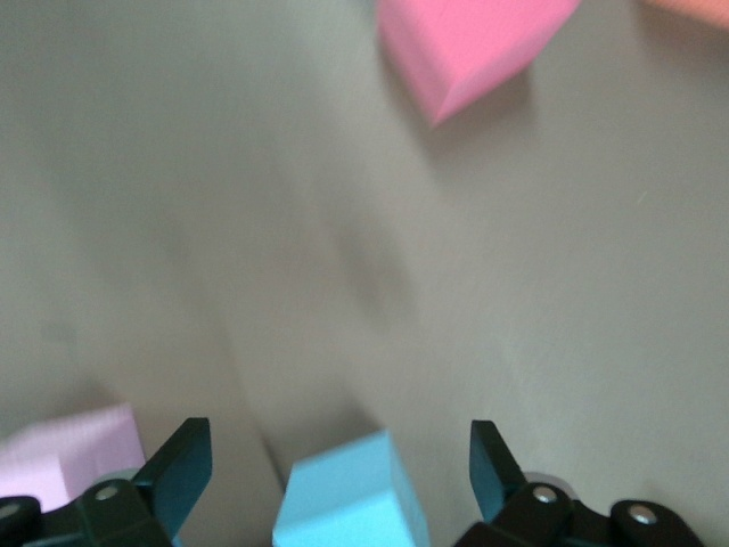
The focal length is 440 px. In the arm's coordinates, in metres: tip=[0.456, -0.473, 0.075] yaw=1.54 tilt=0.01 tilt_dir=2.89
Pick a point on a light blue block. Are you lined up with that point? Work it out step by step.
Light blue block: pixel (350, 496)
Where the gripper would land: (349, 378)
Gap right in the image ~ 0.002 m
Gap up in the image ~ -0.033 m
Image right, in the arm's axes = (cos(yaw), sin(yaw)) = (cos(1.54), sin(1.54)) = (0.031, 1.000)
Image up, in the arm's axes = (-sin(yaw), cos(yaw)) = (-1.000, 0.031)
Move = gap right * image right + gap up * image up = 0.002 * (0.031, 1.000) + (-0.033) * (-1.000, 0.031) = (0.033, 0.001) m
Target = tip + move = (0.456, -0.473) + (0.033, 0.001) = (0.489, -0.472) m
Length of the move = sqrt(0.033**2 + 0.001**2) = 0.033 m
Lined up (within 0.02 m)? 0.033 >= 0.02, so no
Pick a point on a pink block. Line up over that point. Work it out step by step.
Pink block: pixel (453, 48)
Where the gripper would land: (349, 378)
Gap right in the image ~ 0.048 m
Gap up in the image ~ 0.152 m
Image right, in the arm's axes = (cos(yaw), sin(yaw)) = (cos(1.54), sin(1.54)) = (0.031, 1.000)
Image up, in the arm's axes = (-sin(yaw), cos(yaw)) = (-1.000, 0.031)
Move = gap right * image right + gap up * image up = 0.048 * (0.031, 1.000) + 0.152 * (-1.000, 0.031) = (-0.151, 0.053) m
Target = tip + move = (0.456, -0.473) + (-0.151, 0.053) = (0.305, -0.420) m
Length of the move = sqrt((-0.151)**2 + 0.053**2) = 0.160 m
Lined up before moving (within 0.02 m)? 0.160 >= 0.02, so no
